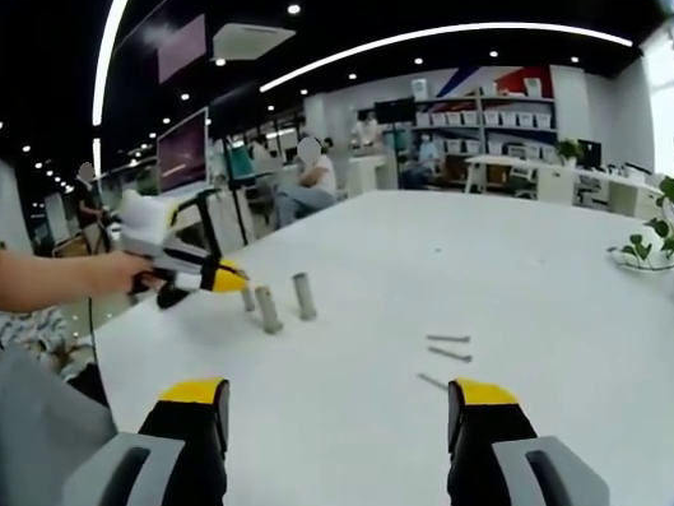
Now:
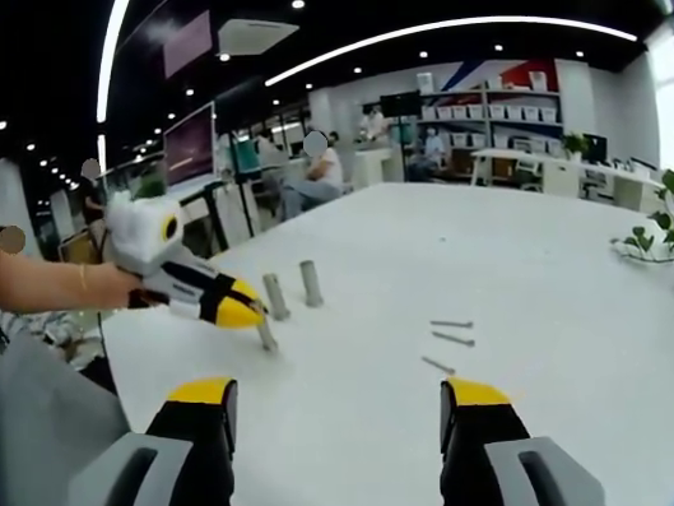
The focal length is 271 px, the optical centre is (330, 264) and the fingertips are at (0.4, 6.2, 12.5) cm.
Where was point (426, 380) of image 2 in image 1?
[422, 395]
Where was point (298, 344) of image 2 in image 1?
[291, 356]
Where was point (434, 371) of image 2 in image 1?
[431, 388]
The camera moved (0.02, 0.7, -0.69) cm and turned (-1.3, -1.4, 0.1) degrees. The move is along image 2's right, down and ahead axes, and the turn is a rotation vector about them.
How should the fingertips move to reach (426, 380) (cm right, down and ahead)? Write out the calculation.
Same point in image 1: (422, 395)
Lens distortion: too large to triangulate
Depth ≈ 23.0 cm
Right of the camera ≈ 9.2 cm
Down from the camera ≈ 11.1 cm
From the fingertips = (right, down, depth) - fingertips = (9.2, 11.1, 23.0) - (0.4, 6.2, 12.5) = (8.8, 4.9, 10.5) cm
Between the fingers? no
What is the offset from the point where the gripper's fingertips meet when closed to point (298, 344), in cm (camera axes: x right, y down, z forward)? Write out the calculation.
Same point in image 1: (291, 356)
Lens distortion: small
Corrected for the turn = (291, 356) rotated by (1.3, 1.4, -0.1) degrees = (298, 349)
Shift in y = 349 - 344 = 5 px, too small to triangulate
Depth ≈ 31.1 cm
Right of the camera ≈ -3.7 cm
Down from the camera ≈ 9.6 cm
From the fingertips = (right, down, depth) - fingertips = (-3.7, 9.6, 31.1) - (0.4, 6.2, 12.5) = (-4.1, 3.4, 18.6) cm
Between the fingers? no
